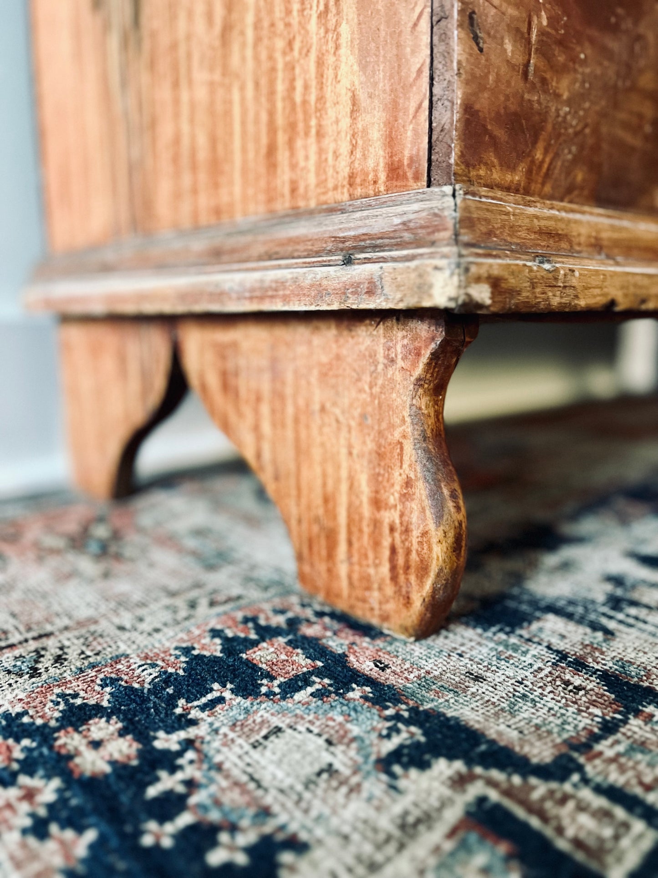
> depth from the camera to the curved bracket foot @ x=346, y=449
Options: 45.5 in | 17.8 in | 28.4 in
17.8 in
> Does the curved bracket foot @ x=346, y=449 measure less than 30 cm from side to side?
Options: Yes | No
Yes
